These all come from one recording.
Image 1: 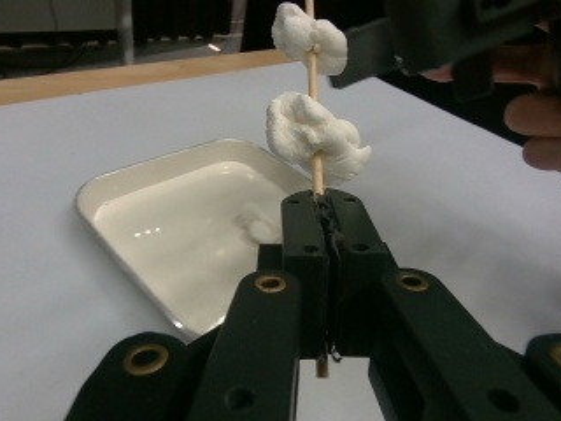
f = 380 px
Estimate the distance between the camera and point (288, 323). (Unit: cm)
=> ~6.0 cm.
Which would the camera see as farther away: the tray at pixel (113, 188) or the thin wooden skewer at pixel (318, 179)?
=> The tray.
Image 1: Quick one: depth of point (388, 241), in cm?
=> ~28.6 cm.
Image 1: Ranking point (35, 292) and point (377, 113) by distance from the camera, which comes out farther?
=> Point (377, 113).
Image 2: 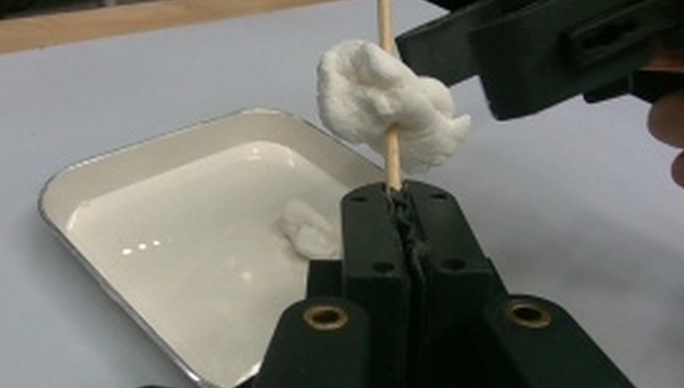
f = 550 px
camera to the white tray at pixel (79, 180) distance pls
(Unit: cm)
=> ~24.8 cm.
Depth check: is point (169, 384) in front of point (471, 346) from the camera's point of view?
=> No.
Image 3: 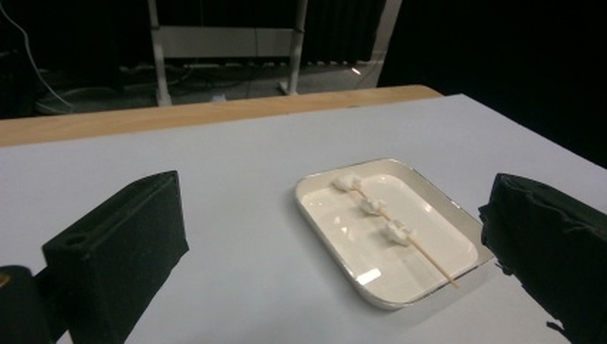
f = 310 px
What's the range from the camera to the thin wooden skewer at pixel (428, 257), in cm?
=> ~26.2 cm.
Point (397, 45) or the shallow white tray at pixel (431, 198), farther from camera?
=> Point (397, 45).
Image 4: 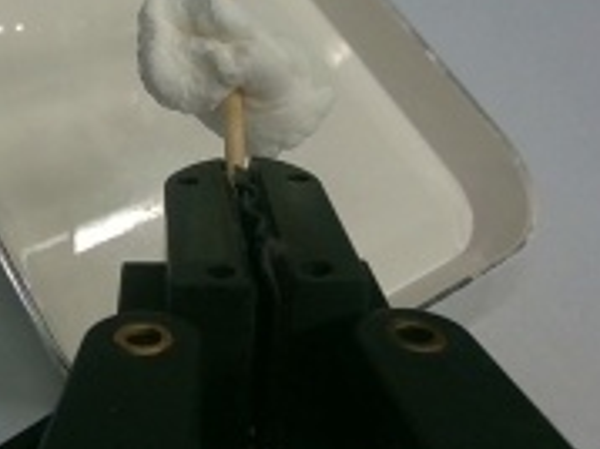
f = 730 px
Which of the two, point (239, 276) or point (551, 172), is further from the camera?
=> Point (551, 172).
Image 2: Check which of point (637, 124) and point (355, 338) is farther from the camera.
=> Point (637, 124).
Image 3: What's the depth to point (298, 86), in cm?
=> ~203.0 cm.
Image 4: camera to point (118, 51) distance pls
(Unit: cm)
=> ~20.3 cm.
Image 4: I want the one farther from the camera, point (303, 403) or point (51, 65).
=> Point (51, 65).
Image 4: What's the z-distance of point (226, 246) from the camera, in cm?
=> ~8.5 cm.
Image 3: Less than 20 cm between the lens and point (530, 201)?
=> Yes.
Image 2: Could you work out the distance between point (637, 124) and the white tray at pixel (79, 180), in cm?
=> ~42.7 cm.
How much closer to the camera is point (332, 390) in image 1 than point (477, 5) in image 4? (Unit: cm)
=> 10.9 cm.
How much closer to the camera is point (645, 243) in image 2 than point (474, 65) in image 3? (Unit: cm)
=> 68.2 cm.
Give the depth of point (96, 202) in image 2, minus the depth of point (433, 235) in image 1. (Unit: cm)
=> -4.7 cm.
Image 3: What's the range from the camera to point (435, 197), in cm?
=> ~32.5 cm.
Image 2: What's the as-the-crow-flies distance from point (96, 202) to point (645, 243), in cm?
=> ~30.1 cm.
